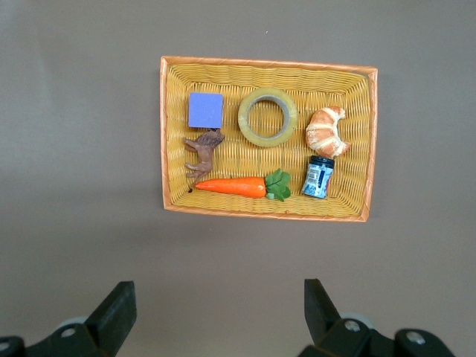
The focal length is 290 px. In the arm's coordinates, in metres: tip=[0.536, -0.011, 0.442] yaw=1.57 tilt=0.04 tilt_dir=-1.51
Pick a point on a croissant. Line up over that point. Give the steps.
Croissant: pixel (323, 139)
Spot straight below the gripper: (239, 185)
Gap right in the picture ~ 0.159 m
Gap up in the picture ~ 0.088 m
Picture right, in the arm's axes = (cos(yaw), sin(yaw)) = (cos(1.57), sin(1.57)) = (0.001, 1.000)
Picture up, in the arm's axes = (-sin(yaw), cos(yaw)) = (-1.000, 0.001)
Move = gap right * picture right + gap up * picture up = 0.159 * (0.001, 1.000) + 0.088 * (-1.000, 0.001) = (-0.088, 0.159) m
Goal = tip + move = (0.536, -0.011) + (-0.088, 0.159) = (0.448, 0.148) m
Distance to move = sqrt((-0.088)**2 + 0.159**2) = 0.182 m
Lined up to begin with (within 0.02 m)? 0.182 >= 0.02, so no
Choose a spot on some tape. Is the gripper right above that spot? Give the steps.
Tape: pixel (273, 94)
Spot straight below the gripper: (239, 185)
Gap right in the picture ~ 0.065 m
Gap up in the picture ~ 0.171 m
Picture right, in the arm's axes = (cos(yaw), sin(yaw)) = (cos(1.57), sin(1.57)) = (0.001, 1.000)
Picture up, in the arm's axes = (-sin(yaw), cos(yaw)) = (-1.000, 0.001)
Move = gap right * picture right + gap up * picture up = 0.065 * (0.001, 1.000) + 0.171 * (-1.000, 0.001) = (-0.171, 0.065) m
Goal = tip + move = (0.536, -0.011) + (-0.171, 0.065) = (0.365, 0.054) m
Distance to move = sqrt((-0.171)**2 + 0.065**2) = 0.183 m
Lined up (within 0.02 m)? 0.183 >= 0.02, so no
